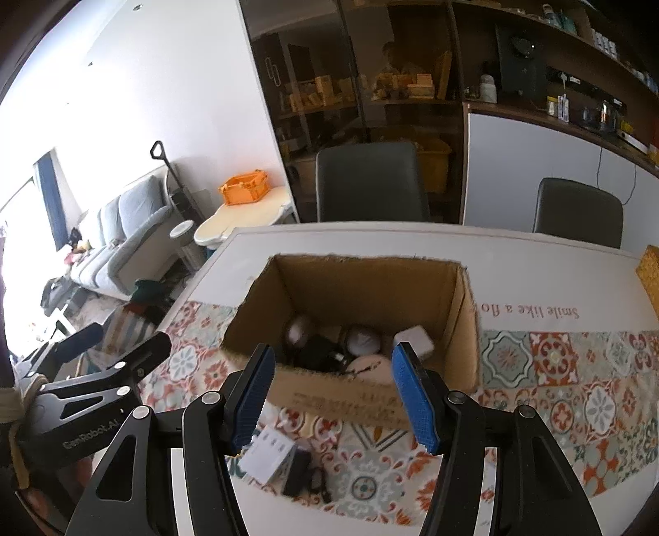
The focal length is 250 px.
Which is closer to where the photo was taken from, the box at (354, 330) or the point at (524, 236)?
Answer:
the box at (354, 330)
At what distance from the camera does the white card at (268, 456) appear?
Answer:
25.9 centimetres
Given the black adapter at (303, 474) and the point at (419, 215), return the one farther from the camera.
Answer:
the point at (419, 215)
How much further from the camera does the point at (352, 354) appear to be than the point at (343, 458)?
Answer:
7.9 centimetres
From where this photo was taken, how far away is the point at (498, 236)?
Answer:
49.5 centimetres
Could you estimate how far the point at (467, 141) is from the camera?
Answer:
75.1 centimetres
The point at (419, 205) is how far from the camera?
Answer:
82.0 centimetres
